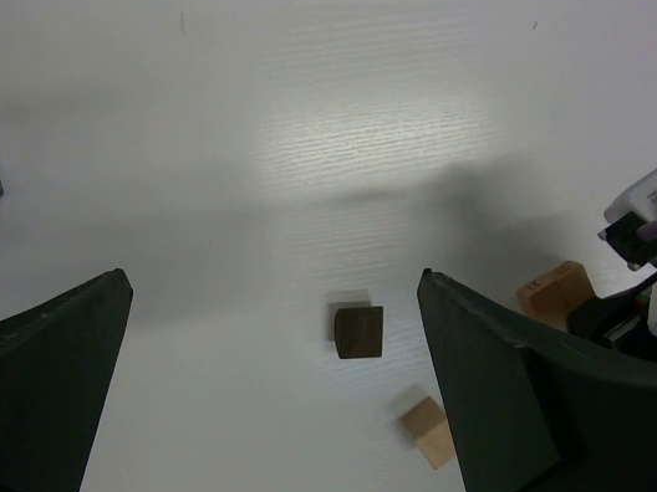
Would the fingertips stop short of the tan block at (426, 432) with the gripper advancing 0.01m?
yep

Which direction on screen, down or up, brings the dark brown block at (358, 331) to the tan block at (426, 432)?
down

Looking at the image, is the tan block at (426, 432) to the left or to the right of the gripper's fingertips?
right

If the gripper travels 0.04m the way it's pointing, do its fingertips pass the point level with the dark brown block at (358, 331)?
nope

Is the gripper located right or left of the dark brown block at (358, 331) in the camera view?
left

